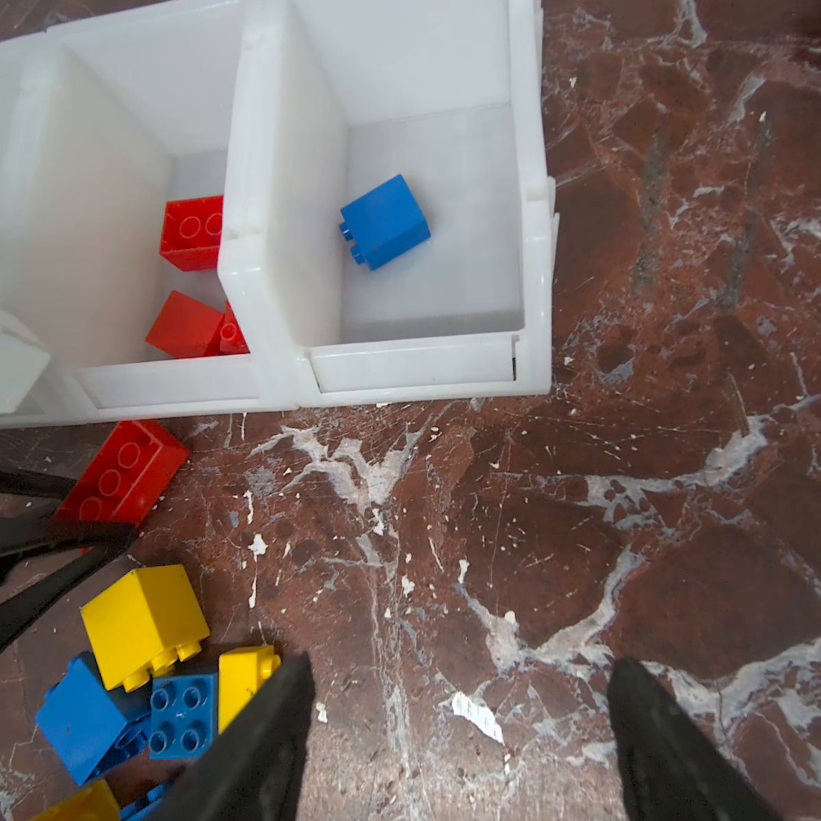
To center on the blue lego at pixel column 382, row 224, the arm must translate left.
The vertical component of the studs-up dark blue brick at pixel column 181, row 694's offset from the gripper axis, in the wrist image, is 0.116 metres down.
From the viewpoint of this photo, the blue lego at pixel column 382, row 224 is 0.249 metres away.
Lining my fingers up with the studs-up dark blue brick at pixel column 181, row 694 takes a sideways move of 0.129 metres to the left.
The distance from the fingertips to the red lego at pixel column 140, row 457 is 0.221 metres.
Right now, the small yellow brick at pixel column 250, row 665 is 0.165 metres from the gripper tips.
In the pointing direction, the distance still to close between the jaws and the studs-up dark blue brick at pixel column 181, row 694 is 0.073 metres.
To face the blue lego at pixel column 382, row 224 head-on, the arm should shift in its camera frame up.
